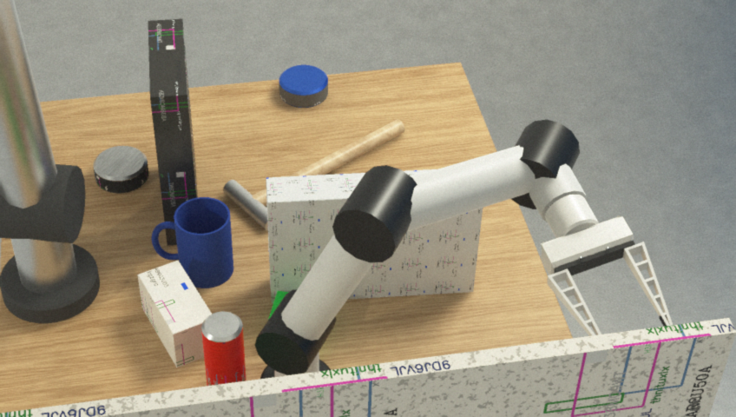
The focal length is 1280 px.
From where the picture was taken, the spot at pixel <271, 298> is about 186 centimeters away.
From the viewpoint of this photo, the spot at pixel <272, 182> is 175 centimeters away.
A string stretched from the hammer @ <319, 167> to the mug @ <200, 250> would measure 30 centimeters.
Seen from the camera, of the box @ <174, 311> and the hammer @ <319, 167> the further one is the hammer.
Relative to the camera, the can @ <121, 169> sits at a depth of 201 centimeters.
Looking through the camera, the mug @ <200, 250> is about 182 centimeters away.
